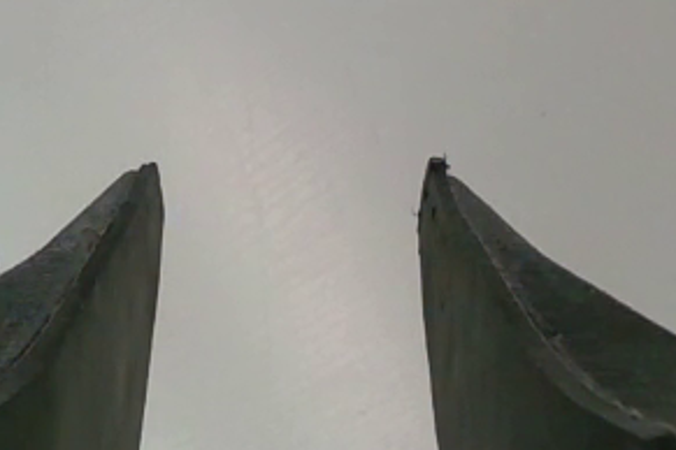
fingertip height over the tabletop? about 211 millimetres
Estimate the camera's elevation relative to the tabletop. about 341 millimetres
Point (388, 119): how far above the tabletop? about 0 millimetres
